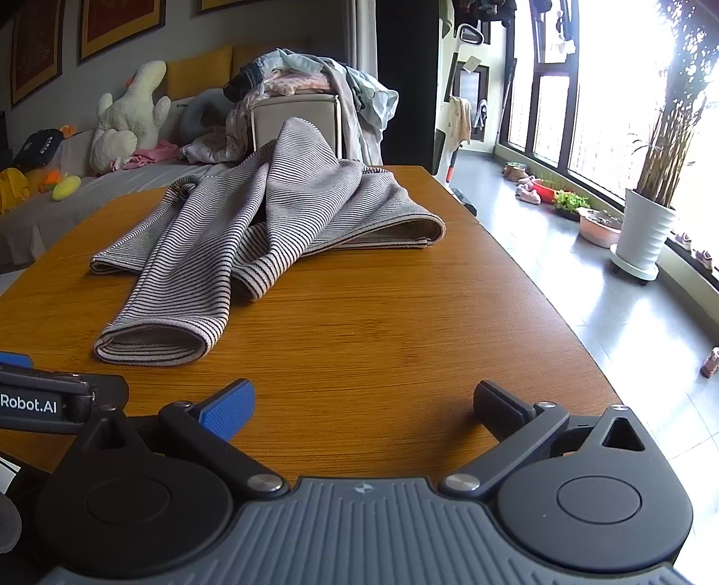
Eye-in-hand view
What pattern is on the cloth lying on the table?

thin dark and light stripes

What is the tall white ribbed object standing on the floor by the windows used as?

a plant pot

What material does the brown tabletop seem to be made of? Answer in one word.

wood

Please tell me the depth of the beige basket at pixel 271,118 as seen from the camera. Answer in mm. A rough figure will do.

785 millimetres

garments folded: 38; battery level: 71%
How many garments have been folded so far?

38 garments

